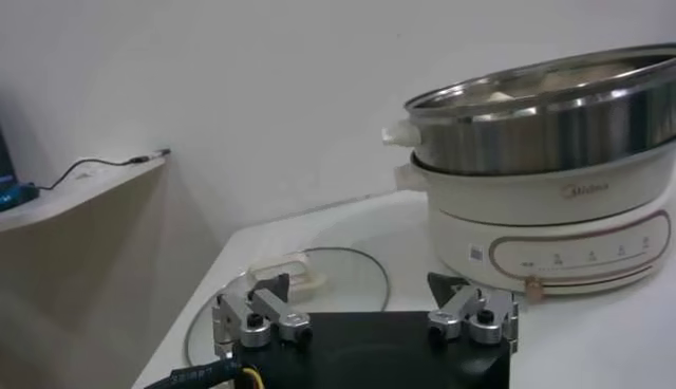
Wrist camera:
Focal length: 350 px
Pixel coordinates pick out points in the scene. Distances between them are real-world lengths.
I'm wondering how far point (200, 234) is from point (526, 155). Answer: 74.9 cm
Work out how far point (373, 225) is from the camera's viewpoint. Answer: 66.7 cm
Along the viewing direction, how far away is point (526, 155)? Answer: 31.7 cm
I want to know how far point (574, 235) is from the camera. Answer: 32.6 cm
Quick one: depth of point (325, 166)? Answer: 79.2 cm
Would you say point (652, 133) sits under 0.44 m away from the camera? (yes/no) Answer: Yes
